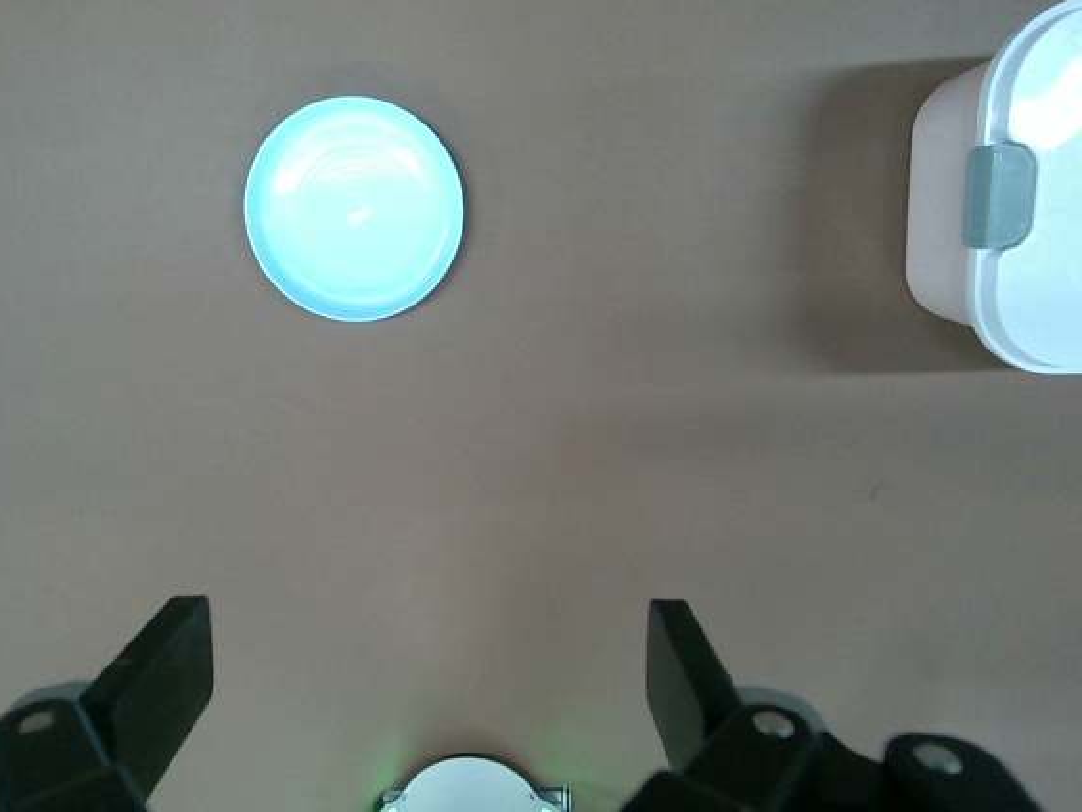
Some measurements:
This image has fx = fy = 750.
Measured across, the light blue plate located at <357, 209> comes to 182 mm.
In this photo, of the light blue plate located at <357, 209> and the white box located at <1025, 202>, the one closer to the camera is the white box.
